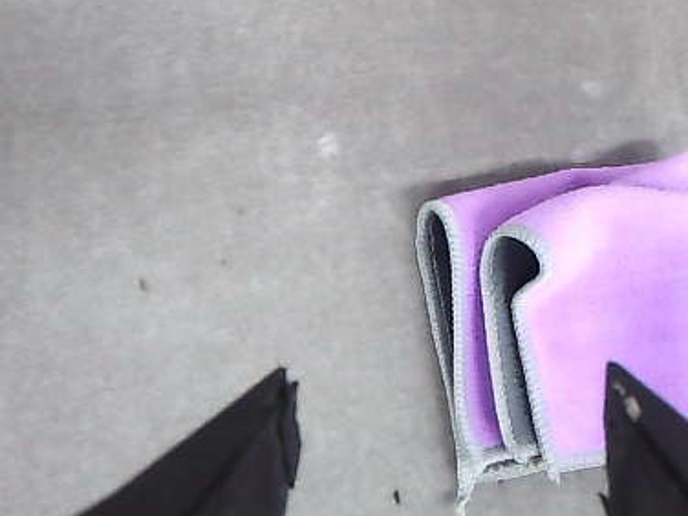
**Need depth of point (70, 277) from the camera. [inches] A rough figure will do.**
about 12 in

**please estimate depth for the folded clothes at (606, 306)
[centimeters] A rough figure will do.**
about 34 cm

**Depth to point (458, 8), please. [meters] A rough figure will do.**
about 0.35 m

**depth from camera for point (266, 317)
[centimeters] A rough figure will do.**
about 32 cm

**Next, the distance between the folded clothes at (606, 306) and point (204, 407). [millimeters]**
about 165 mm

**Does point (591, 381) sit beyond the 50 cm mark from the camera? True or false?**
false

